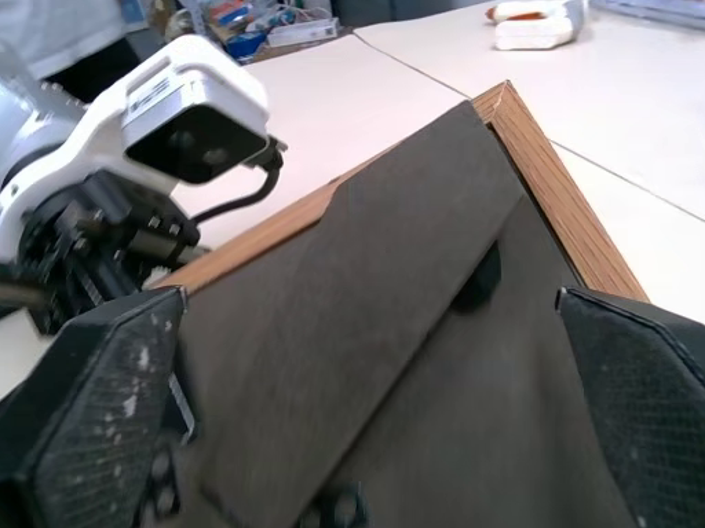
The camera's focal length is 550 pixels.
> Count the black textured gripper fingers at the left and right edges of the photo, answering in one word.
Two
> Is the point at <148, 131> farther from the camera than the point seen at <355, 321>?
yes
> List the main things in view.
Robot arm, gripper fingers, dark panels, wooden edging, white tabletop
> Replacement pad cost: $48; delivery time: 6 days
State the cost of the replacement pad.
The replacement pad costs $48.
> How far are the point seen at <355, 321> and the point at <280, 436> from each other? Report lengths in centimetres. Tell me briefly.
It's about 3.4 centimetres.
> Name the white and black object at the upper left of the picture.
Part of a robot arm
